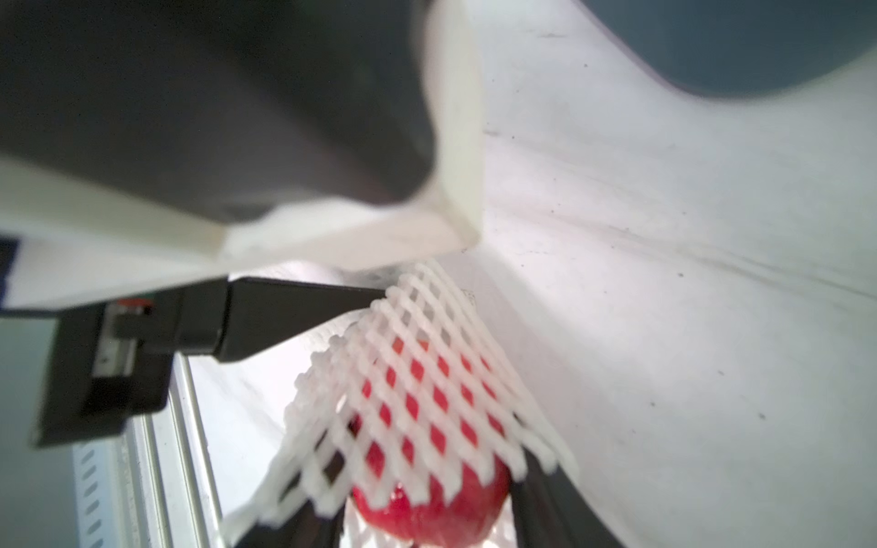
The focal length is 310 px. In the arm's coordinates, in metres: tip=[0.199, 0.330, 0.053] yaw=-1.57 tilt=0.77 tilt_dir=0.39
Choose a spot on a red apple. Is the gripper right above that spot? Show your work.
Red apple: pixel (428, 512)
Where the gripper would land: (465, 410)
Error right in the image ≈ 0.005 m (as if seen from straight overhead; perspective puts the point's pixel left of the landing spot)
Error up in the image ≈ -0.012 m
Image right, in the arm's axes = (cos(yaw), sin(yaw)) = (cos(-1.57), sin(-1.57)) = (0.001, -1.000)
Image up, in the arm's axes = (-sin(yaw), cos(yaw)) = (1.000, 0.001)
Move = error right · image right + error up · image up = 0.005 · (0.001, -1.000) + (-0.012) · (1.000, 0.001) = (-0.012, -0.005) m
Target = tip + move = (0.199, 0.330) + (-0.012, -0.005) = (0.187, 0.325) m
Distance to move = √((-0.012)² + (-0.005)²) = 0.013 m
Lined up (within 0.02 m)? 0.013 < 0.02, so yes
